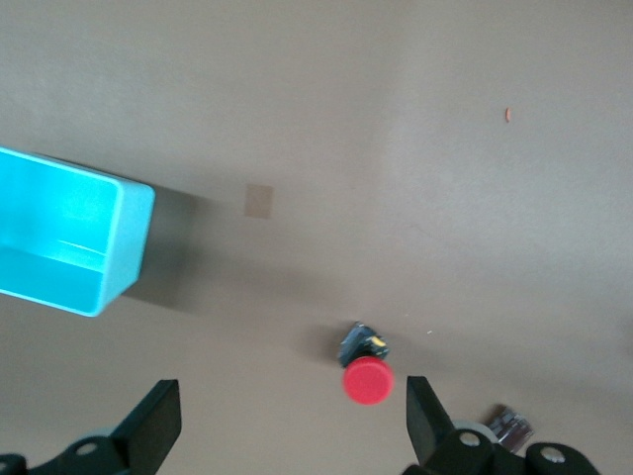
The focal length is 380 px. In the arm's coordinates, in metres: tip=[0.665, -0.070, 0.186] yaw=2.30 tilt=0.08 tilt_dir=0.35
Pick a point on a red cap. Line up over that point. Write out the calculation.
Red cap: at (368, 378)
Going straight down, the gripper lands at: (315, 273)
Offset right in the picture ~ 0.043 m
Offset up in the picture ~ -0.064 m
Picture right, in the arm's axes = (cos(yaw), sin(yaw)) = (cos(2.30), sin(2.30)) = (-0.666, 0.746)
Picture up, in the arm's axes = (-sin(yaw), cos(yaw)) = (-0.746, -0.666)
Move = offset right * picture right + offset up * picture up = 0.043 * (-0.666, 0.746) + (-0.064) * (-0.746, -0.666) = (0.019, 0.075) m
Goal = tip + move = (0.665, -0.070) + (0.019, 0.075) = (0.684, 0.005) m
Distance to move = sqrt(0.019**2 + 0.075**2) = 0.077 m
Lined up before moving (within 0.02 m)? 0.077 >= 0.02, so no
